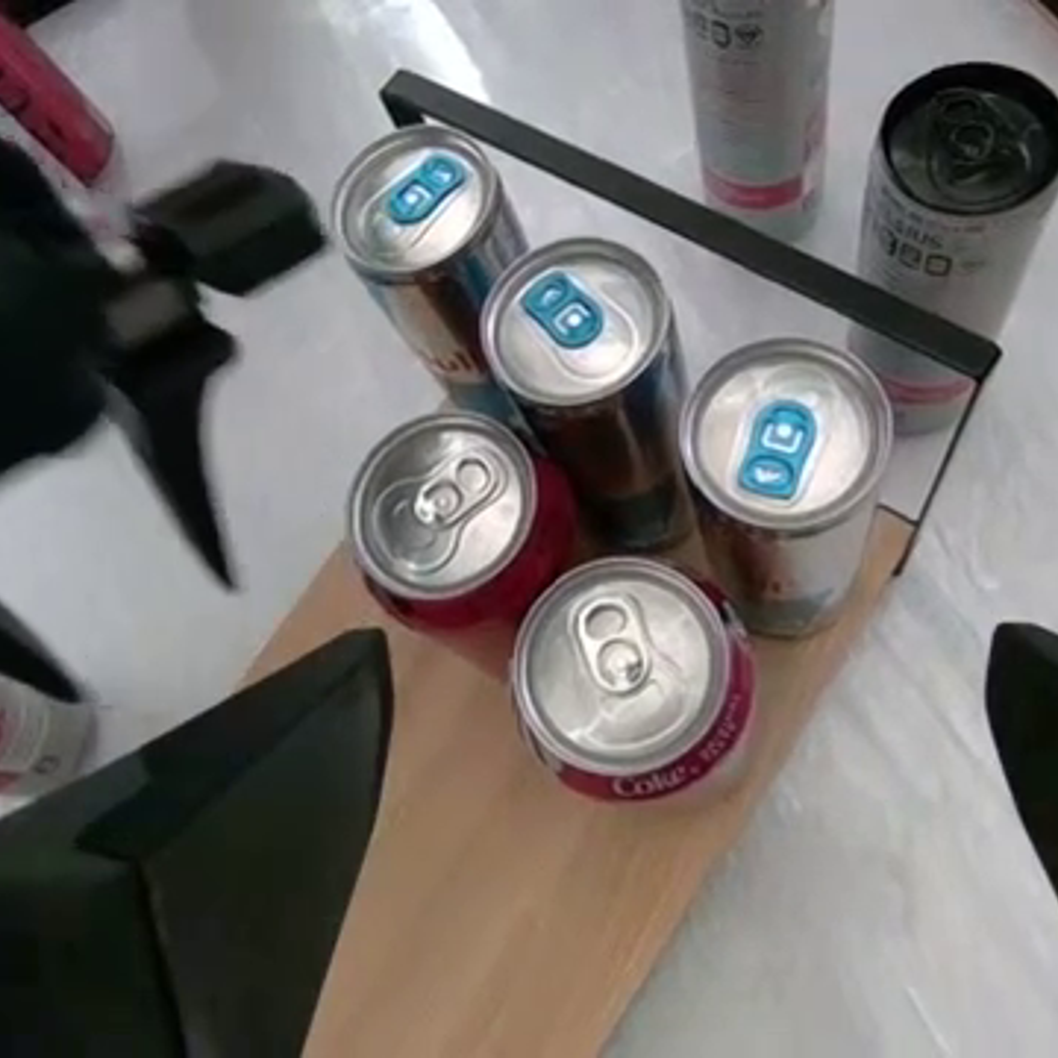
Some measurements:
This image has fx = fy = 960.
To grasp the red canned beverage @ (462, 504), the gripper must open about 6 centimeters.
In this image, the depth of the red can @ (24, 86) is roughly 50 centimeters.
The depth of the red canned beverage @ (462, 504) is 26 centimeters.
